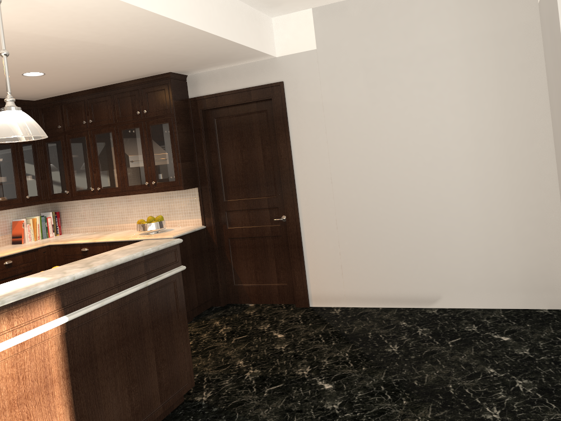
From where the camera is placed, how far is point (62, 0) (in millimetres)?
2721

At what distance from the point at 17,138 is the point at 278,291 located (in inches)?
130

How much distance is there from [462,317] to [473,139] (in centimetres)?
156

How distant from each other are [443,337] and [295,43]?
3028mm

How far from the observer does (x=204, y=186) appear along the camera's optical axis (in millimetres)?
5490

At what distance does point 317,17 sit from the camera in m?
4.73

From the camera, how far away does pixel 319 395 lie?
3.32 metres

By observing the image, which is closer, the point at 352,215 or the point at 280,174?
the point at 352,215

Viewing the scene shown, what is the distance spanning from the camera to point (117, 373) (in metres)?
2.82

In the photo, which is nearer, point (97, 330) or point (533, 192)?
point (97, 330)

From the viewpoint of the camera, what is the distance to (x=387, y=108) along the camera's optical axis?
4598 mm

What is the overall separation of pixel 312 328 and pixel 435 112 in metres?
2.26

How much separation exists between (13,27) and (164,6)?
0.97 m

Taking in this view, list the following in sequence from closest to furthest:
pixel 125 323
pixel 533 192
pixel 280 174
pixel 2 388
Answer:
pixel 2 388, pixel 125 323, pixel 533 192, pixel 280 174

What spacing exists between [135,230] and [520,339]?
409 centimetres

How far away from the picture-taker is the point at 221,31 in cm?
392

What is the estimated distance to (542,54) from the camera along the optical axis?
404 centimetres

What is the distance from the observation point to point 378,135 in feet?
15.3

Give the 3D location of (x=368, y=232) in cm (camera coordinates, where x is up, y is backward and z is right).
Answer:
(-21, -485, 86)

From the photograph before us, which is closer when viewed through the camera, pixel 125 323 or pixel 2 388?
pixel 2 388

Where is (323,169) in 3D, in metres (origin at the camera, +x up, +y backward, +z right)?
(0.41, -4.93, 0.43)

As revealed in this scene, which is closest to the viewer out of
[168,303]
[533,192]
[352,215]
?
[168,303]

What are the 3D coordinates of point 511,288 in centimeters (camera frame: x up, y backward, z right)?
(-68, -442, 203)
